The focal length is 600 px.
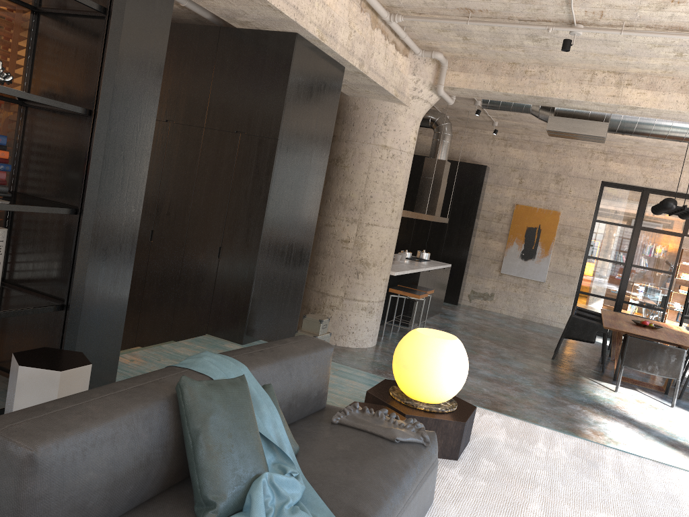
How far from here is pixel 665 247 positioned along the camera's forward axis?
1182 centimetres

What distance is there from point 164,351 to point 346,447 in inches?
96.4

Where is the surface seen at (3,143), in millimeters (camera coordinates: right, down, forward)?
(-1701, -571, 2971)

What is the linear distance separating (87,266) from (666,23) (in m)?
4.67

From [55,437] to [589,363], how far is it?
9.08 metres

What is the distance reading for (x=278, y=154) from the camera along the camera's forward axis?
486cm

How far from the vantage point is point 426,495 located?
2.66m

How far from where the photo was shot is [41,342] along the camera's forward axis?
332cm

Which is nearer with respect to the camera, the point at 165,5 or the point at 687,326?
the point at 165,5

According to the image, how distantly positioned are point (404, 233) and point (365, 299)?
5.98 meters

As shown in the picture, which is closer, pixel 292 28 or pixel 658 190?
pixel 292 28

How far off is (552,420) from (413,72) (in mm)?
4097

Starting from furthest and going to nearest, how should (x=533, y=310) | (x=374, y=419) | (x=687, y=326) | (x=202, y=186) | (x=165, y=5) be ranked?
(x=533, y=310)
(x=687, y=326)
(x=202, y=186)
(x=165, y=5)
(x=374, y=419)

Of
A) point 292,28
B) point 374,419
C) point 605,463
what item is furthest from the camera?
point 292,28

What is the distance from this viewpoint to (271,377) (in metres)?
2.34

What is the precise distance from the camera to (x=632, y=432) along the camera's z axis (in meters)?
6.15

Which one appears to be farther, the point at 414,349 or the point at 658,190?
the point at 658,190

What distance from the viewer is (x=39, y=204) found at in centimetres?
295

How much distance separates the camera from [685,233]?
1167cm

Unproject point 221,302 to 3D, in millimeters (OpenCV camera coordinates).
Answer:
(-1044, 373, 5048)

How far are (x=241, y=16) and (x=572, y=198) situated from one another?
943 centimetres

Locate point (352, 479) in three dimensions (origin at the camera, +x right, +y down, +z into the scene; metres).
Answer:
(0.03, 0.78, 2.12)

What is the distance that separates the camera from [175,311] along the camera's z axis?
17.2 ft
